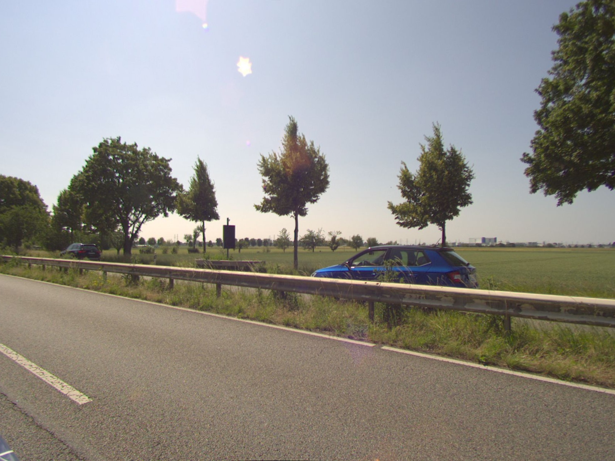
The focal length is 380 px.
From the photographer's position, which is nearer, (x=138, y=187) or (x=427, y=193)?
(x=427, y=193)

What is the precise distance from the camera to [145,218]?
39753 millimetres

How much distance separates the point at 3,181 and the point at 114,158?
47593 millimetres

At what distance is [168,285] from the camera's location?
1073cm

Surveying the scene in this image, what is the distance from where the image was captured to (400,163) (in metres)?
22.4

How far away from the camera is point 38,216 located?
60753mm

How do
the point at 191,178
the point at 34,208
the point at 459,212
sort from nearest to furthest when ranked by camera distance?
1. the point at 459,212
2. the point at 191,178
3. the point at 34,208

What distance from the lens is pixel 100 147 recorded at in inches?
1404

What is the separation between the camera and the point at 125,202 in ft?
113

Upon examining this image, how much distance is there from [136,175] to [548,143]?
34959mm

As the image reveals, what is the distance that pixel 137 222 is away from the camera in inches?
1528

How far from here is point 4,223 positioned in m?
56.3

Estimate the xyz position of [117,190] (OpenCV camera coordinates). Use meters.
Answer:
(-17.09, -3.46, 33.20)

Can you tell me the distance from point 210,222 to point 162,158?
35.3ft

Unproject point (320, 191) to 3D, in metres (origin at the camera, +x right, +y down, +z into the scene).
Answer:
(0.89, -2.73, 27.77)

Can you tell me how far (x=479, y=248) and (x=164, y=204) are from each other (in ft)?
120

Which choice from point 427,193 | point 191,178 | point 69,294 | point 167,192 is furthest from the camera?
point 167,192

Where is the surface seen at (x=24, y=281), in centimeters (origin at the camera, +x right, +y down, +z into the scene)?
(-1054, 185, 1356)

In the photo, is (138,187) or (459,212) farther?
(138,187)

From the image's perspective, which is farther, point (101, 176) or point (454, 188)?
point (101, 176)

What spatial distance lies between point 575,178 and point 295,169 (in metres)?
14.7

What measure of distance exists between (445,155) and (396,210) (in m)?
3.83

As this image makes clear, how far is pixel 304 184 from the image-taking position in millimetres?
25738
